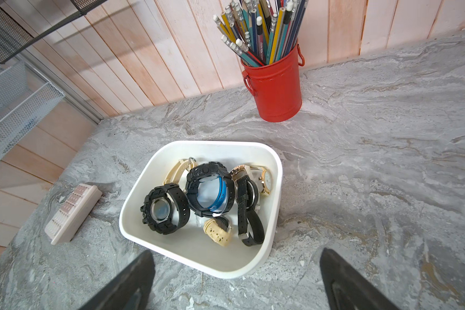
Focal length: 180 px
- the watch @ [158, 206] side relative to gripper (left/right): left
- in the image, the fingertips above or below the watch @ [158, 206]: below
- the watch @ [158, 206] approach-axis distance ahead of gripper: 6.5 inches
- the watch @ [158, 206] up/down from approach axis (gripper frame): down 4.2 inches
